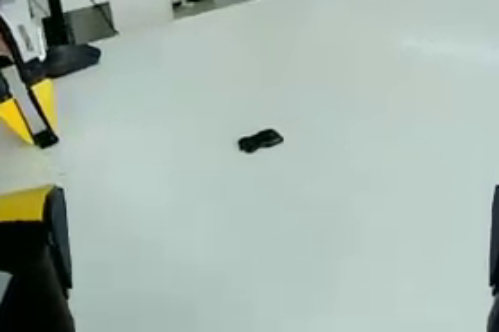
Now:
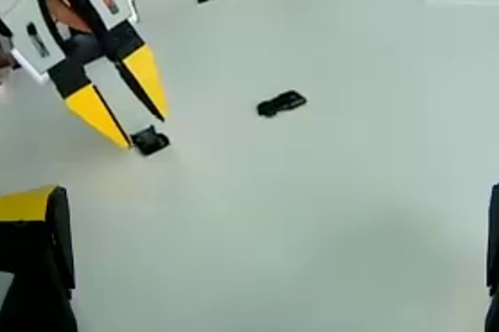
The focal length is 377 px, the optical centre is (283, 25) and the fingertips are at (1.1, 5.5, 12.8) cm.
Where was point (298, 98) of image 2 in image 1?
[276, 136]
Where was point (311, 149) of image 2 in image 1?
[286, 185]
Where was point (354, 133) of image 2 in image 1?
[325, 174]
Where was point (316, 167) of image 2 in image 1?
[290, 204]
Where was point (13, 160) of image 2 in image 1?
out of view
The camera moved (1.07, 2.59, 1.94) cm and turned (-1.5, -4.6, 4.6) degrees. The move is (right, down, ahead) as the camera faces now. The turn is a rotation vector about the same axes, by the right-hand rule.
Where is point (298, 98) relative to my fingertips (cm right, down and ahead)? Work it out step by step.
In image 1: (276, 136)
Lens distortion: too large to triangulate
Estimated depth ≈ 25.8 cm
Right of the camera = (x − centre x) × depth ÷ focal length = (298 − 283) × 25.8 ÷ 377 = 1.0 cm
Down from the camera = (y − centre y) × depth ÷ focal length = (98 − 25) × 25.8 ÷ 377 = 5.0 cm
From the fingertips = (right, down, depth) − fingertips = (1.0, 5.0, 25.8) − (1.1, 5.5, 12.8) = (-0.1, -0.5, 13.0) cm
Between the fingers? no
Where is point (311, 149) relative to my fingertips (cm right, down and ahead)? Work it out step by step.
In image 1: (286, 185)
Lens distortion: too large to triangulate
Estimated depth ≈ 20.4 cm
Right of the camera ≈ 1.6 cm
Down from the camera ≈ 7.0 cm
From the fingertips = (right, down, depth) − fingertips = (1.6, 7.0, 20.4) − (1.1, 5.5, 12.8) = (0.5, 1.5, 7.6) cm
Between the fingers? no
